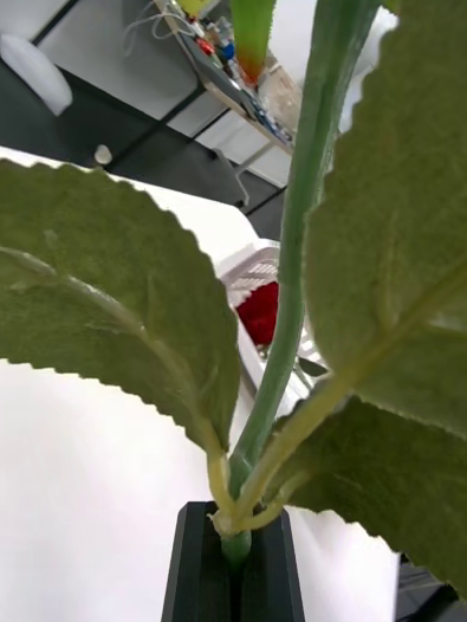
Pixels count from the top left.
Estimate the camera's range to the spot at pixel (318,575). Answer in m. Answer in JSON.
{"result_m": 0.558}
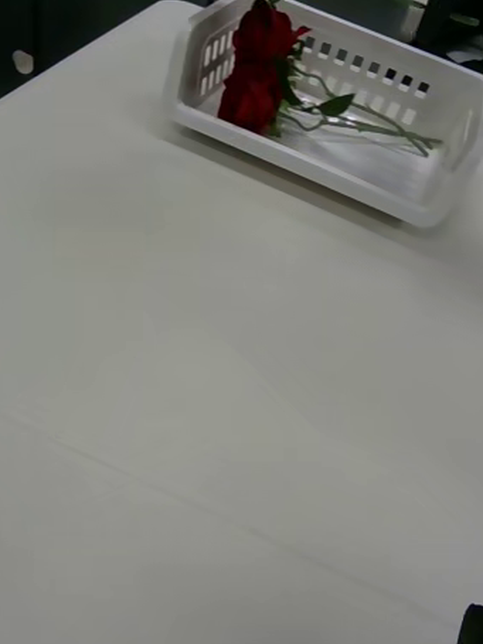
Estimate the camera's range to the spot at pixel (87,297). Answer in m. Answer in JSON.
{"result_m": 0.485}
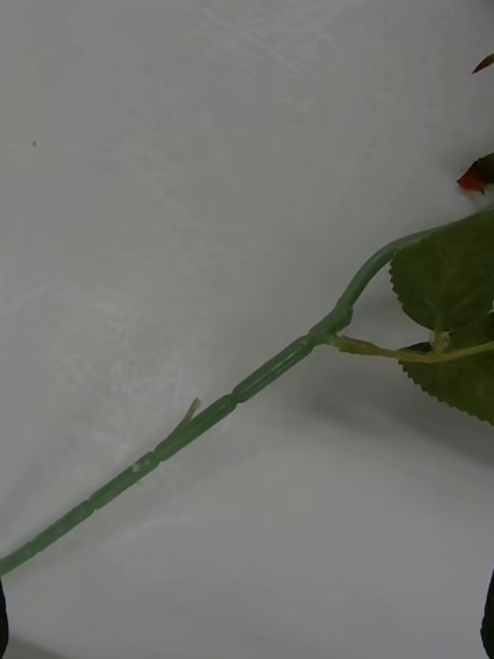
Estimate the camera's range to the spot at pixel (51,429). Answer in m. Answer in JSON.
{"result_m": 0.210}
